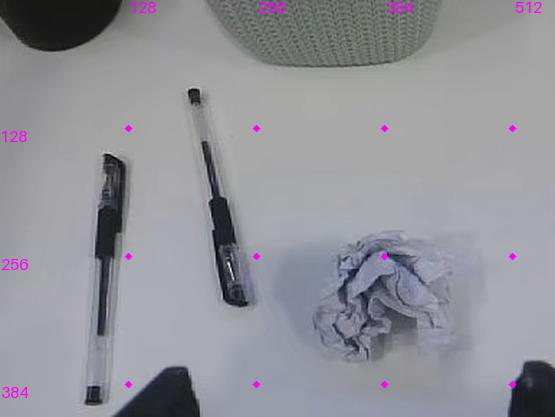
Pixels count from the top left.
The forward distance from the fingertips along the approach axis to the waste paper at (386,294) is 19.1 centimetres.
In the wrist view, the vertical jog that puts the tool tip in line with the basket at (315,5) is 3.1 centimetres up.
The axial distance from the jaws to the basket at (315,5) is 28.9 centimetres.
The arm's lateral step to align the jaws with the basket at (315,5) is 1.2 centimetres left.
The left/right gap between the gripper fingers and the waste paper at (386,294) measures 2.1 centimetres right.
